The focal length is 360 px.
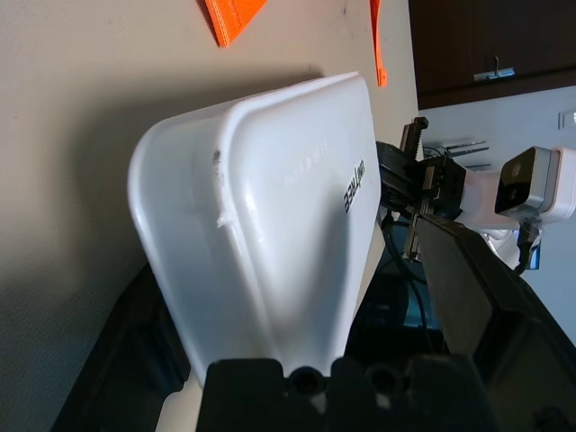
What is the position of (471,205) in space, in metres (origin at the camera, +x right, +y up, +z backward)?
(0.149, 0.010, -0.290)

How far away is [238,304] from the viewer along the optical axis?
79 mm

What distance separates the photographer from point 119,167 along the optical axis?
101 millimetres

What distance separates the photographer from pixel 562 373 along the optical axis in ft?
0.207

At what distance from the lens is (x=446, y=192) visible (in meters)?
0.284

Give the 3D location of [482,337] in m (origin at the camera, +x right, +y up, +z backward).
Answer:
(0.043, -0.026, -0.077)

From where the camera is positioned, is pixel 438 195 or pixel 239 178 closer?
pixel 239 178

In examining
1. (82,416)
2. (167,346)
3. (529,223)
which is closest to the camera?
(82,416)

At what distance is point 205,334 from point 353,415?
0.137 feet

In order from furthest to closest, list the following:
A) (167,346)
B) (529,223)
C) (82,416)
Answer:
1. (529,223)
2. (167,346)
3. (82,416)

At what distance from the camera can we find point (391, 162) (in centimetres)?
28.4

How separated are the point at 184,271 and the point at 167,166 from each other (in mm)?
24

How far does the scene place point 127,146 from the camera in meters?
0.103

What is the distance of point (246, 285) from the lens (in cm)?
7.6

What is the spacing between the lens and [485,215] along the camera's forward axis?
0.279m

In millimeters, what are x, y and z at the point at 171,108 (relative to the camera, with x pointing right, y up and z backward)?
(-39, 37, -118)

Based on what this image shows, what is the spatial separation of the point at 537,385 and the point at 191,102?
12.5 cm

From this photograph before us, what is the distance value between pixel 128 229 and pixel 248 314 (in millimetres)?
49

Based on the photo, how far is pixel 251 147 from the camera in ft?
0.249

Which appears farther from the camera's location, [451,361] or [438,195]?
[438,195]

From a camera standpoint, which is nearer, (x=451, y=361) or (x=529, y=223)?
(x=451, y=361)
